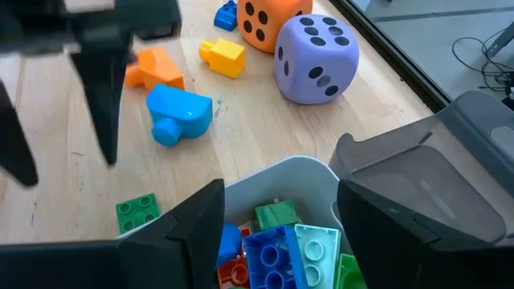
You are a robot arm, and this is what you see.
**Question:** Moving sideways, through which edge could the orange block at pixel x=156, y=71 leave the frame after the shorter trip: right or left? Return JSON.
**Answer:** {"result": "left"}

**Question:** If you swept your eyes down from the top edge of the picture, which of the blue block at pixel x=181, y=109 or the yellow block at pixel x=222, y=53 would you come to first? Return JSON.
**Answer:** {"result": "the yellow block"}

**Question:** In standard image coordinates, where y grows downward, which of the blue block at pixel x=181, y=109 or the yellow block at pixel x=222, y=53 has the larger y value? Return JSON.
**Answer:** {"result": "the blue block"}

**Question:** Suppose the right side of the image were blacked out. Would the orange block at pixel x=156, y=71 be hidden? Return JSON.
**Answer:** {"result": "no"}

